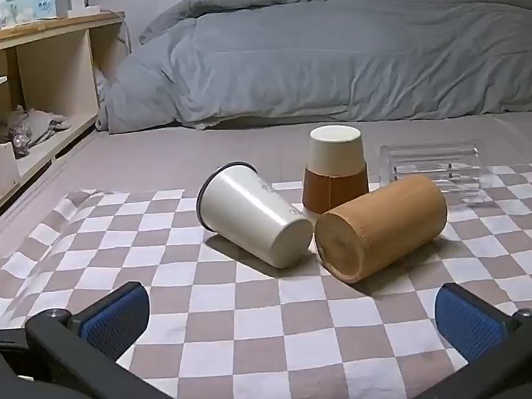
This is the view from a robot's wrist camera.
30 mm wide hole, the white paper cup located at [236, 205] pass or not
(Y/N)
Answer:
N
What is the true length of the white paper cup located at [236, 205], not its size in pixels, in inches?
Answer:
4.9 in
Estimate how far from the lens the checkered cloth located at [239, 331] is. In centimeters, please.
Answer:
33.8 cm
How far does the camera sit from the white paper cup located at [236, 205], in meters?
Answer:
0.426 m
